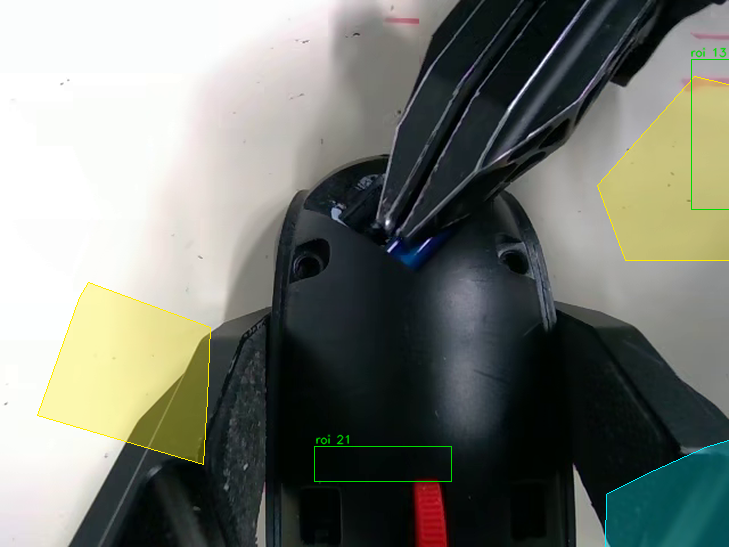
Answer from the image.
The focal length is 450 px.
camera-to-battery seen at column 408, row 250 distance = 3.5 inches
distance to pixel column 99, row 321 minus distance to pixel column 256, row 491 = 1.6 inches
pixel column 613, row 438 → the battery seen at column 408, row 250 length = 1.8 inches
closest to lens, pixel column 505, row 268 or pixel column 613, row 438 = pixel column 613, row 438
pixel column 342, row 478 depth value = 3.0 inches
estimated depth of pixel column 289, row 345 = 3.3 inches
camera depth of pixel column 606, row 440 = 2.7 inches
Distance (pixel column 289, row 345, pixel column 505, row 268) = 1.8 inches
